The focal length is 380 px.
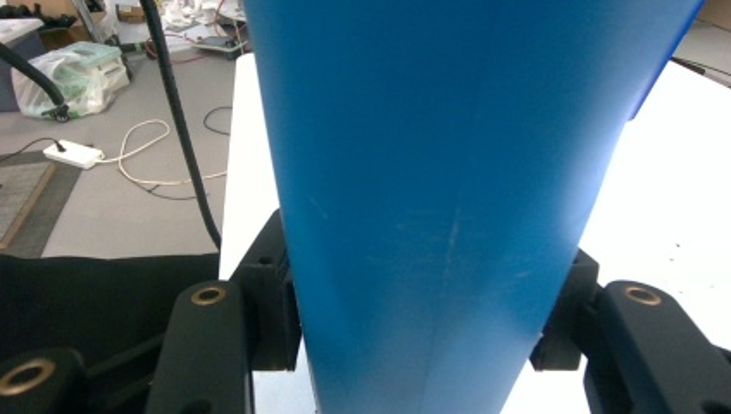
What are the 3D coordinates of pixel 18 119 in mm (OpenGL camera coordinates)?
(-1963, 491, -2108)

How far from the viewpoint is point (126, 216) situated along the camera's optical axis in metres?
1.42

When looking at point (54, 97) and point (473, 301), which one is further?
point (54, 97)

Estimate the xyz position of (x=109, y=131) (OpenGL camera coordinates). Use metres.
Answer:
(-1.313, 0.384, -1.913)

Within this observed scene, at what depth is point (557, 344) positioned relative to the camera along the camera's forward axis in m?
0.08

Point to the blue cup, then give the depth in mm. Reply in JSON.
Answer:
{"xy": [449, 173], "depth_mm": 48}

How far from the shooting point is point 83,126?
78.04 inches

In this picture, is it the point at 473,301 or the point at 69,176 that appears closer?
the point at 473,301

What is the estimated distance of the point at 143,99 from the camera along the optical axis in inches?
85.51

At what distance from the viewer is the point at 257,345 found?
8.0 cm

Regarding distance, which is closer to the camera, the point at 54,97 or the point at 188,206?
the point at 188,206

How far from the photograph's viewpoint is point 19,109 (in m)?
2.13

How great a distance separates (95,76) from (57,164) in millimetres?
718

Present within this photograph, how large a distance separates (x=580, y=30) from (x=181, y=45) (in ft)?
10.78

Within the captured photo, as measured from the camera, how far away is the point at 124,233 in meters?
1.35

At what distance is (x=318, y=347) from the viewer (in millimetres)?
77
